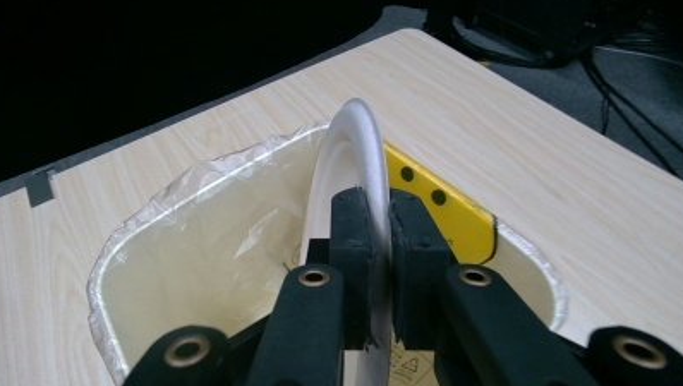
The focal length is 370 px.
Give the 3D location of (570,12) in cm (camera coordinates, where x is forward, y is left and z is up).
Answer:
(141.6, -87.3, 68.7)

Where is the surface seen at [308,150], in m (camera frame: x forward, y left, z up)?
(0.220, 0.020, 0.025)

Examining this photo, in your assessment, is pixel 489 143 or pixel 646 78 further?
pixel 646 78

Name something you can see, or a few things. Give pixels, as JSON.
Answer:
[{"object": "white paper plate", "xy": [347, 150]}, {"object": "clear bag", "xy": [191, 246]}]

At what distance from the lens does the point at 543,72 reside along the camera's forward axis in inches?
61.12

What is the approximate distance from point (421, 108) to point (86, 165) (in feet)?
1.265

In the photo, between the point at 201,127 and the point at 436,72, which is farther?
the point at 436,72

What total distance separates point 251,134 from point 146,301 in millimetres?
276

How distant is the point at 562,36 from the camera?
1487mm

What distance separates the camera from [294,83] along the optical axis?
0.492 metres

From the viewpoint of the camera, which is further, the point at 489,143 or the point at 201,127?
the point at 201,127

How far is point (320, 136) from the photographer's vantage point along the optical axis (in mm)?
222

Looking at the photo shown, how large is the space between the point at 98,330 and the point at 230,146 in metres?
0.294

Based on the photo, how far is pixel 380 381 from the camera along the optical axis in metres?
0.089

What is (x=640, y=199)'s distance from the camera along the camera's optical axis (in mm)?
357

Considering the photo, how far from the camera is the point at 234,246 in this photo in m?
0.224

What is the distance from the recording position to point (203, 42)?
1.101 meters

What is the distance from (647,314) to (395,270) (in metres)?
0.312
